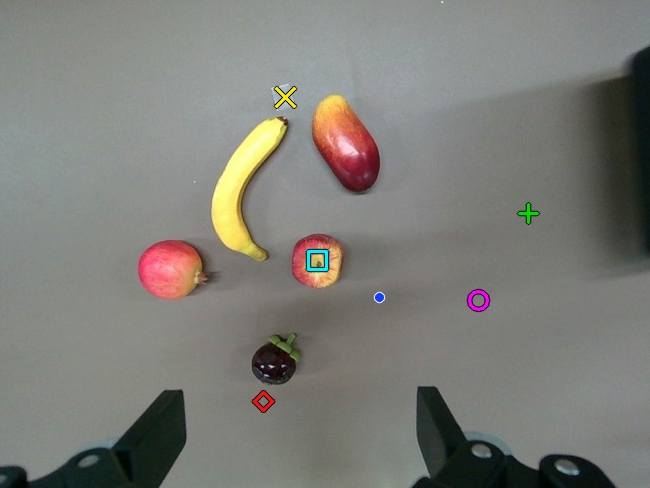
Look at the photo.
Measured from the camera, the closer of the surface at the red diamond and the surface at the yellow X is the surface at the yellow X.
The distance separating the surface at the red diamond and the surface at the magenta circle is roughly 35.5 centimetres.
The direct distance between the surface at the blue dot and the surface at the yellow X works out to 30.1 centimetres.
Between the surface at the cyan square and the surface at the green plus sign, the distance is 29.8 centimetres.
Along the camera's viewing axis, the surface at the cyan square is 49.0 centimetres out.
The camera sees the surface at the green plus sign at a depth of 53.6 centimetres.
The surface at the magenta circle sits 56.4 centimetres from the camera.
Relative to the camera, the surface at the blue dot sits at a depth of 56.4 centimetres.
